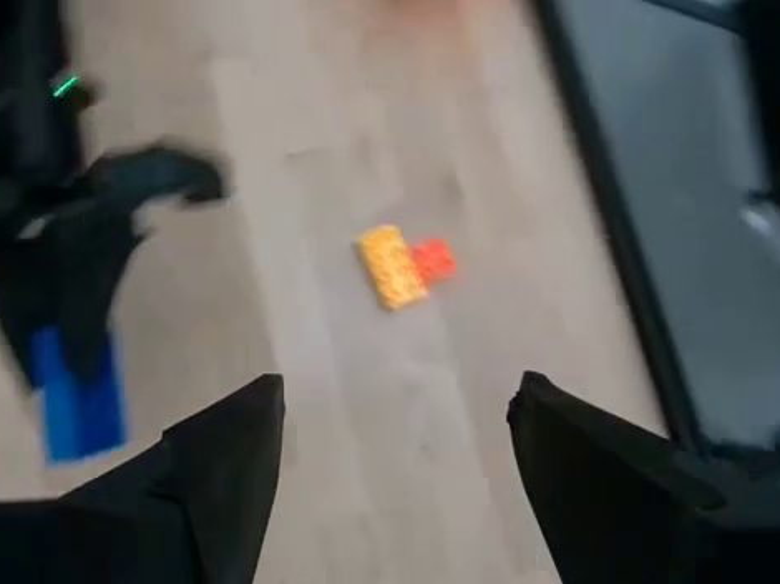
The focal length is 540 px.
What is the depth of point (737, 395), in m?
1.282
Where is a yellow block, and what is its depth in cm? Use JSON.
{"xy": [390, 267], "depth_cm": 43.1}
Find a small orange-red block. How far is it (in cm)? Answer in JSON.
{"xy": [433, 257], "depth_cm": 43.4}
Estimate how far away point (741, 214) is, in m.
1.358
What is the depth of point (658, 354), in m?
0.441
